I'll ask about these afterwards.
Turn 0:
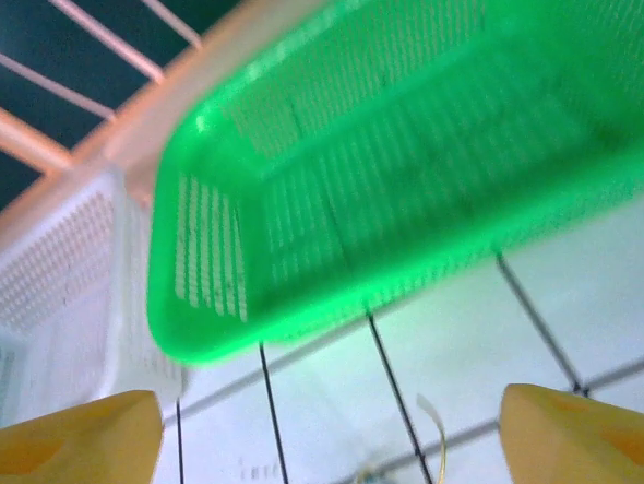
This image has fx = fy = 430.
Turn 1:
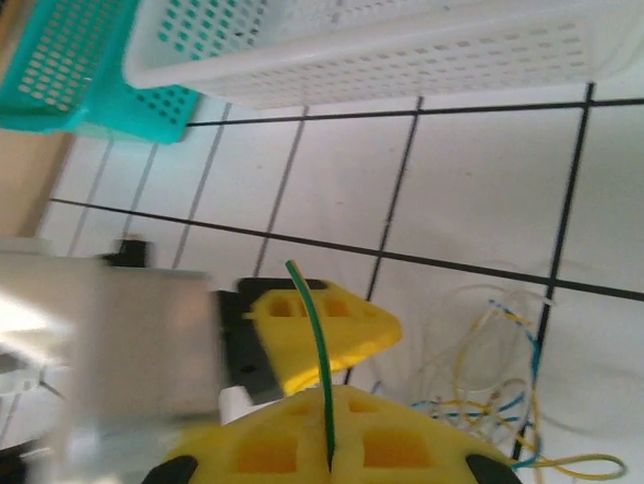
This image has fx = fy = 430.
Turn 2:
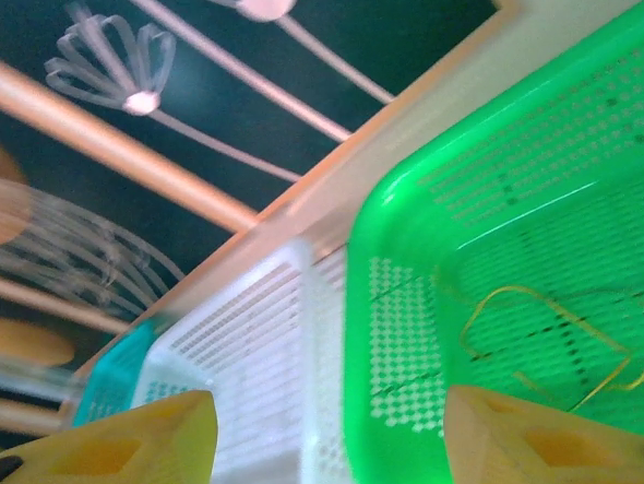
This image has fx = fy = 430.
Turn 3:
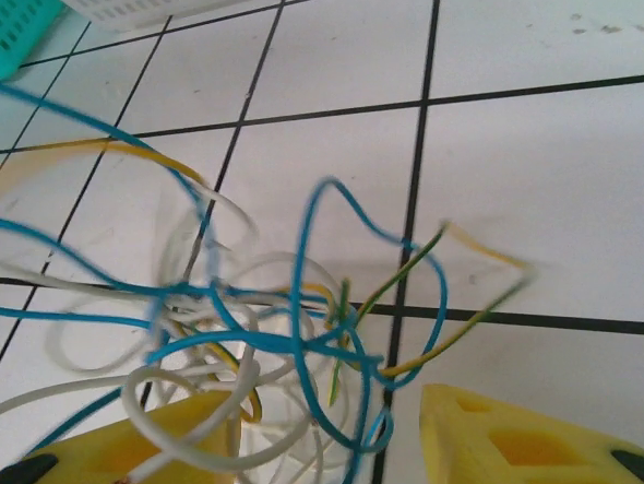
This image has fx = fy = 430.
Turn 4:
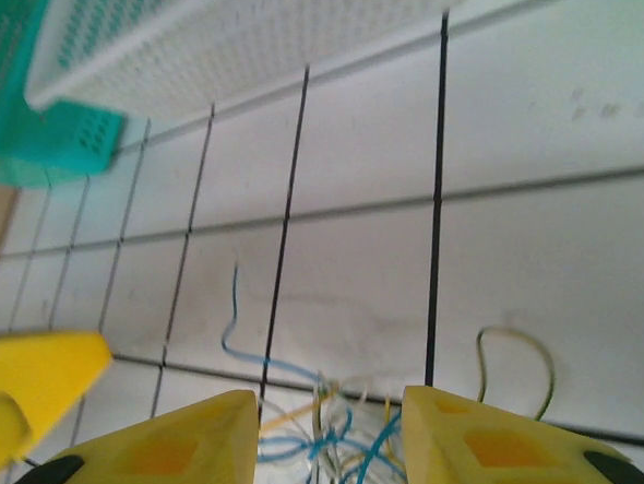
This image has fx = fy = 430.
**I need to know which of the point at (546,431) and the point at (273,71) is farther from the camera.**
the point at (273,71)

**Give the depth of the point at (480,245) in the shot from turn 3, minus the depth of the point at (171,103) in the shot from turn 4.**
-7.4 in

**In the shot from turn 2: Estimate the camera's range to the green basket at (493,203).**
14.1 in

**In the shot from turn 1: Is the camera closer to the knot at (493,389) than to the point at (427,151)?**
yes

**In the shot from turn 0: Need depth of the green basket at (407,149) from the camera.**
14.5 in

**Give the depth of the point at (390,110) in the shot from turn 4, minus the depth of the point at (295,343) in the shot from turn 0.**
-3.7 in

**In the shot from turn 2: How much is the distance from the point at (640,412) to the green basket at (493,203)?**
6.9 in

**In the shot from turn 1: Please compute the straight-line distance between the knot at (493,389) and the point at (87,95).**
13.5 in

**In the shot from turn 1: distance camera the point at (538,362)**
8.3 in

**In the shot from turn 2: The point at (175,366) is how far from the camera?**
23.1 in

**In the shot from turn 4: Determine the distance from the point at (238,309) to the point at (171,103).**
7.1 in

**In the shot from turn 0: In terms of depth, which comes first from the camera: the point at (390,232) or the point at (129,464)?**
the point at (129,464)

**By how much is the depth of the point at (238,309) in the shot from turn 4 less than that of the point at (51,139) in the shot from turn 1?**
13.8 in

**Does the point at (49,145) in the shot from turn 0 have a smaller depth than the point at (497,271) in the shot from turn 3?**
no

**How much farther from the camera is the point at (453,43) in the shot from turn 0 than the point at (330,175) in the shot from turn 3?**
7.1 in

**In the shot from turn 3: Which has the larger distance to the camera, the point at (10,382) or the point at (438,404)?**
the point at (10,382)

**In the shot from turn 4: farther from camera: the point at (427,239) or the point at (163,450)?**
the point at (427,239)

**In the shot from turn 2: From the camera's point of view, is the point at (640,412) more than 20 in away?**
no

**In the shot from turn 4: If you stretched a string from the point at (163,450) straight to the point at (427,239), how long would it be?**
6.6 in

